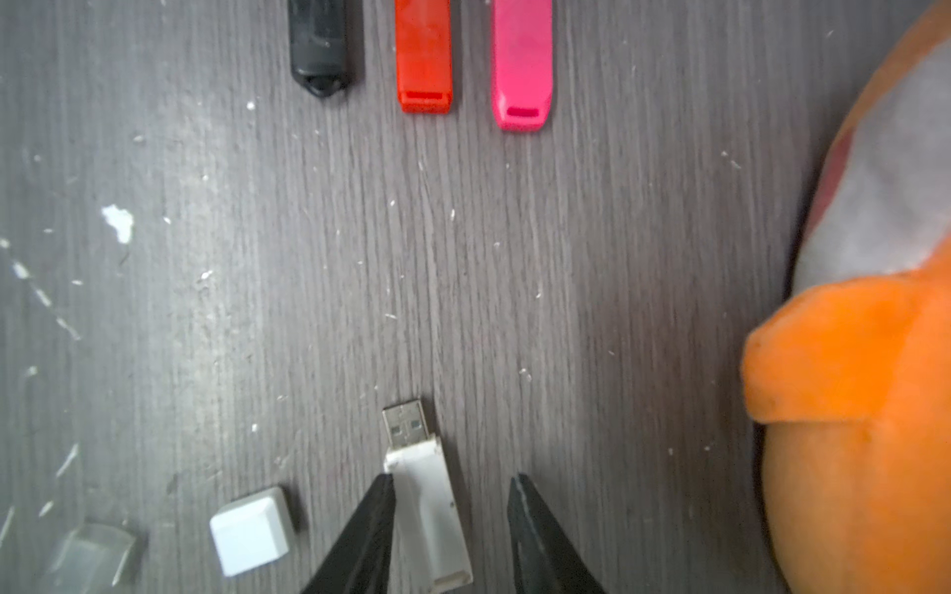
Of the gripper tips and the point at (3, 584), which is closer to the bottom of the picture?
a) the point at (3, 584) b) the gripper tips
a)
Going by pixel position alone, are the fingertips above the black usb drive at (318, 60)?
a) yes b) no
b)
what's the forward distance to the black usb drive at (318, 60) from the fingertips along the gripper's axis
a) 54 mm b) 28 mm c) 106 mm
a)
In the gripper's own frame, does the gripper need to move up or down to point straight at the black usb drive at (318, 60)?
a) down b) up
b)
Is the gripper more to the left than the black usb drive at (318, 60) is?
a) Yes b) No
b)
